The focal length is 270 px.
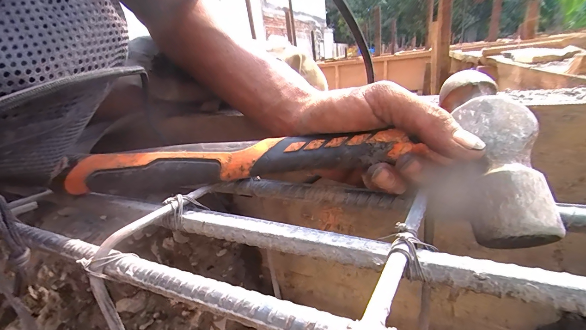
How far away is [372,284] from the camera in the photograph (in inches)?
12.09

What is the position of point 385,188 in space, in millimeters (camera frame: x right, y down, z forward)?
(61, 16, 178)

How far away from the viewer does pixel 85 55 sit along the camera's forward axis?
0.491 feet

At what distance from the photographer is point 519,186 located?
0.442ft

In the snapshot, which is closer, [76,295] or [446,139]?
[446,139]

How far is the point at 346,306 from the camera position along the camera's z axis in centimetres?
33.4

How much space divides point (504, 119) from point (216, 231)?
0.19 m

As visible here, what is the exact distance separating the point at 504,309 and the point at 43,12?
40.3cm

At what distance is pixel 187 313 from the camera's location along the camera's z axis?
0.34 m

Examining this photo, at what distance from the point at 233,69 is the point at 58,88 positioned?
0.14 metres

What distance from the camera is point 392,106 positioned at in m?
0.16

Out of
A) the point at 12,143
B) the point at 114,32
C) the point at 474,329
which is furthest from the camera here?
the point at 474,329

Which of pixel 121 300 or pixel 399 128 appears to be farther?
pixel 121 300

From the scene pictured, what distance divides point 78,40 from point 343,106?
157 millimetres

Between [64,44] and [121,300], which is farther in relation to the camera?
[121,300]

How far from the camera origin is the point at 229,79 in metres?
0.25

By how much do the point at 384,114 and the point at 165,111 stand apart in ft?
0.95

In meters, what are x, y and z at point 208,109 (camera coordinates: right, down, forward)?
(-0.105, -0.069, 0.335)

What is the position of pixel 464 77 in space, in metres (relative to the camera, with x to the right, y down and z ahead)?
(0.116, -0.059, 0.181)

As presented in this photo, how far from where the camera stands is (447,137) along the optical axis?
0.480ft

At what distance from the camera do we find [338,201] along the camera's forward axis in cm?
21.3

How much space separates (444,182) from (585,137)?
11.2 centimetres

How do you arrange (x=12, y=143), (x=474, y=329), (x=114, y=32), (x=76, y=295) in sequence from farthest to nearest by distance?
1. (x=76, y=295)
2. (x=474, y=329)
3. (x=114, y=32)
4. (x=12, y=143)
